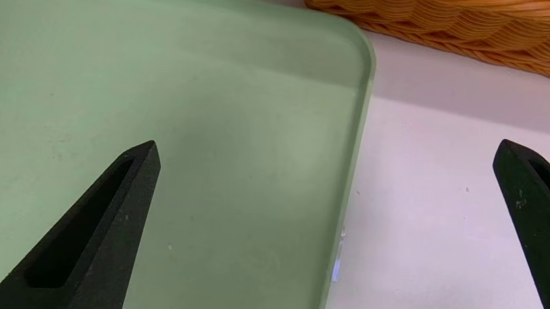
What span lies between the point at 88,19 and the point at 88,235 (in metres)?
0.25

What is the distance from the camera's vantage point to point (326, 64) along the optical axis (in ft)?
0.90

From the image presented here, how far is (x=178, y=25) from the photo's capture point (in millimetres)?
288

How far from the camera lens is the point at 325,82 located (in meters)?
0.27

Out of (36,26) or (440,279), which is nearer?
(440,279)

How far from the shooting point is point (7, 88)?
0.28 meters

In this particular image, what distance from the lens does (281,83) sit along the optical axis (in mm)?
271

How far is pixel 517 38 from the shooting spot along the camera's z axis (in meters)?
0.23

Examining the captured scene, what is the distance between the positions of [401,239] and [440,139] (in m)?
0.07

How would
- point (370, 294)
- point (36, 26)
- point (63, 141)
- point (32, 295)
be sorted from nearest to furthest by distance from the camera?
point (32, 295) < point (370, 294) < point (63, 141) < point (36, 26)

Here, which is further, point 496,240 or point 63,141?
point 63,141

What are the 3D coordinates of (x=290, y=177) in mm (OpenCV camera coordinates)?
(9, 13, 249)

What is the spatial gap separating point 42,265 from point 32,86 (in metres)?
0.23

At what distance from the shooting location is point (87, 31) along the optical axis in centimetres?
28.9

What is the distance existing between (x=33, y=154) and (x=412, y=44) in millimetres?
241

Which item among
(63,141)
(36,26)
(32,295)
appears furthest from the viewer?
(36,26)

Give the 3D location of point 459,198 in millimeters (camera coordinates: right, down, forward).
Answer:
(105, 25, 244)

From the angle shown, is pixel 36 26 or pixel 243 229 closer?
pixel 243 229

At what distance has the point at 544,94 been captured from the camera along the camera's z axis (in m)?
0.27

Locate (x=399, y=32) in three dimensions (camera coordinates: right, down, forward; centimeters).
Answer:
(7.8, -7.6, 27.4)

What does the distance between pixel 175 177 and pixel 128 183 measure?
156mm

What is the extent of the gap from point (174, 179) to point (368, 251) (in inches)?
4.55

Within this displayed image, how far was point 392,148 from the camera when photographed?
256 millimetres
